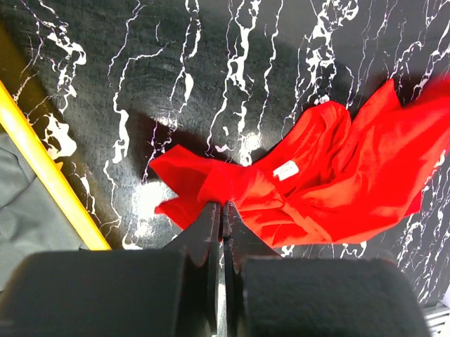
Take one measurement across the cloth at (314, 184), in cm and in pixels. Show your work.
Physical size ≈ 16.2 cm
Edge pixels: (296, 124), (332, 242)
Size in the image = √((332 - 296)² + (242 - 124)²) = 123 px
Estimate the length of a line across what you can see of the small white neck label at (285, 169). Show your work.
Physical size ≈ 2.9 cm
Edge pixels: (275, 175), (296, 165)
Size in the image = √((296 - 275)² + (175 - 165)²) = 23 px
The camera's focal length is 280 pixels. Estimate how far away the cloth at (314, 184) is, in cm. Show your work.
Depth = focal length · physical size / size in the image = 280 · 16.2 / 123 = 36.9 cm
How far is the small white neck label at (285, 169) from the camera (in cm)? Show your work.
Depth = focal length · physical size / size in the image = 280 · 2.9 / 23 = 35.3 cm
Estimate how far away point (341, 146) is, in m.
0.37
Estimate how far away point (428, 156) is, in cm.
36.3
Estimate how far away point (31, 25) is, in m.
0.21
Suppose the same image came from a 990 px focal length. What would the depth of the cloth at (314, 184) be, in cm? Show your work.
Depth = focal length · physical size / size in the image = 990 · 16.2 / 123 = 130.4 cm
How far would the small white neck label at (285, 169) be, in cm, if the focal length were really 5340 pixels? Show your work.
Depth = focal length · physical size / size in the image = 5340 · 2.9 / 23 = 673.3 cm
